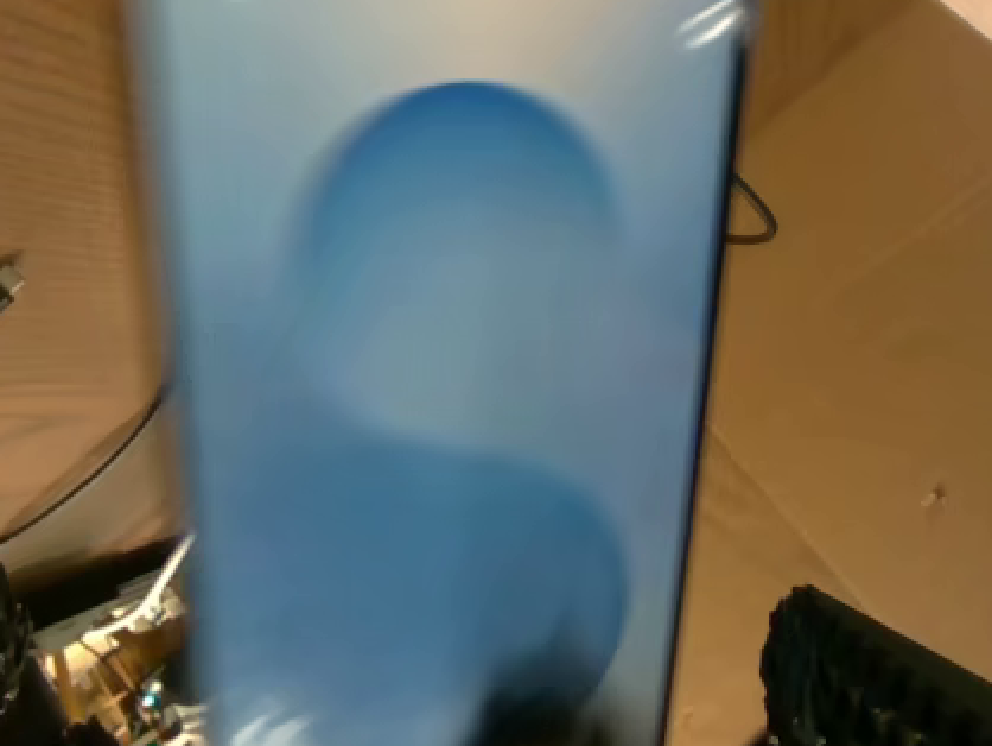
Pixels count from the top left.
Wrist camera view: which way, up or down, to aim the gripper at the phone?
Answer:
up
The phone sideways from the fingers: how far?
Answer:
right: 0.6 centimeters
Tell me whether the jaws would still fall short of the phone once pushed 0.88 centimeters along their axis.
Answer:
yes
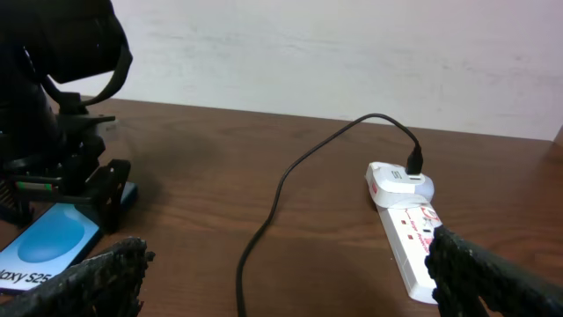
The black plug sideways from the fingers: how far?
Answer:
right: 17.3 centimeters
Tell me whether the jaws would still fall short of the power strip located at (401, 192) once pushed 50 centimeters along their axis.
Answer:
no
